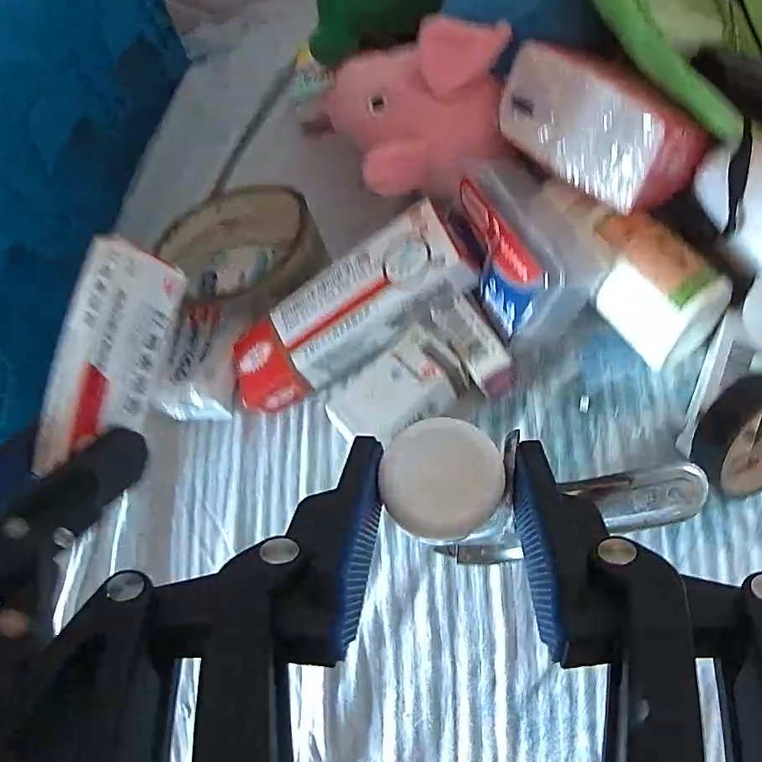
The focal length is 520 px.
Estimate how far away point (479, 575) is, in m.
0.212
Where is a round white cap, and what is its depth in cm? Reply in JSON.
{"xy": [441, 475], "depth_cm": 10.9}
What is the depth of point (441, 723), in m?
0.180
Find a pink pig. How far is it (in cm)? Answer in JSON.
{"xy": [417, 108], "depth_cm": 26.0}
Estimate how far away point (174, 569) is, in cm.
23.7
